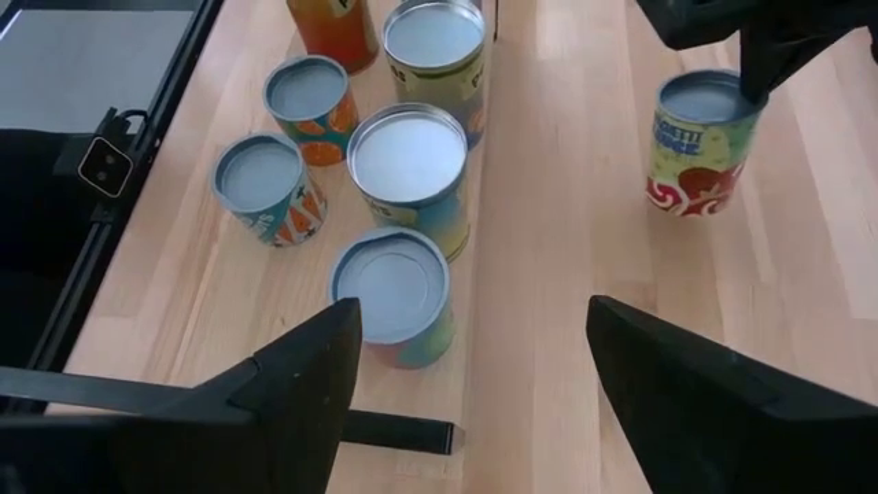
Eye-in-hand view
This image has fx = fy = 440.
The blue-topped can at 266,191 is roughly five centimetres across.
In reality, the green can at 705,121 is seven centimetres wide.
Along its longest axis, the blue-topped can at 266,191 measures eight centimetres.
